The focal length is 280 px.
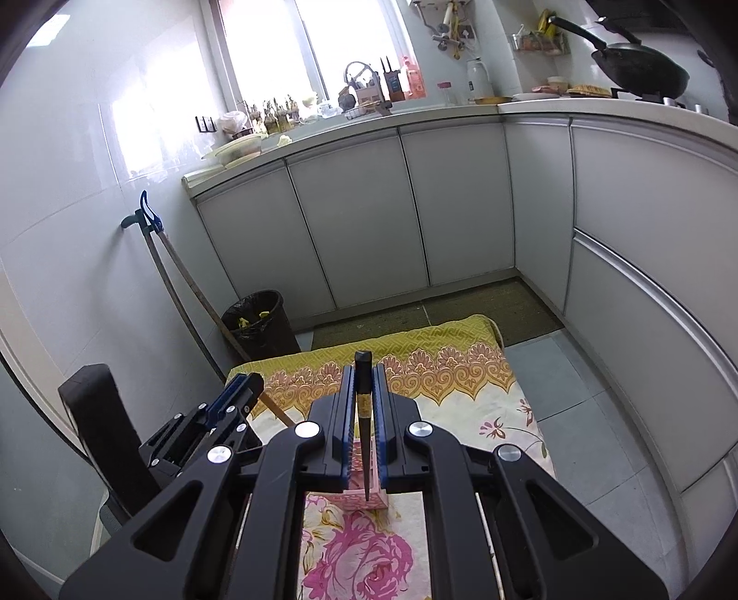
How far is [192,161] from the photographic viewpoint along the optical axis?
36.05 inches

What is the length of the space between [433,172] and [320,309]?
71.7 cm

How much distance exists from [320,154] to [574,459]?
3.934 feet

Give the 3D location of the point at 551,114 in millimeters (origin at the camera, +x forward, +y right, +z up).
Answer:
(520, 518, 527)

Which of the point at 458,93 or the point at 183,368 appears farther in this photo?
the point at 458,93

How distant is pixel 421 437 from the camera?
0.236 feet

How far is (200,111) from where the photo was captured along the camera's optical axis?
0.98 m

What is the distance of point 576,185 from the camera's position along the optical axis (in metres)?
0.56

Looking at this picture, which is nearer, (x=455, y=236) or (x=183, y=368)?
(x=183, y=368)

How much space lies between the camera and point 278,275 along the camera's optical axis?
110.9cm

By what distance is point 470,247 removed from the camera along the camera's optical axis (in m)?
1.08

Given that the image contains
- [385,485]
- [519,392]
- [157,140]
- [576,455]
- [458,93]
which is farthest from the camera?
[458,93]

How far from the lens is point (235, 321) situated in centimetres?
102.4

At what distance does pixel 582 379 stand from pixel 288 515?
3.170 feet

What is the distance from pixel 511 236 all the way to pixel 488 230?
0.393 feet

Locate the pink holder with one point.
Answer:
[360, 501]

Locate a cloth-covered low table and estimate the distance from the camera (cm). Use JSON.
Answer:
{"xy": [484, 383], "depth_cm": 45.2}

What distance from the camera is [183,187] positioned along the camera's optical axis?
2.792ft

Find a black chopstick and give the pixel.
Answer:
(364,429)

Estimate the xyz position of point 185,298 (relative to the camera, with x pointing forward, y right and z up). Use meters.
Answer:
(0.799, -0.584, 0.022)
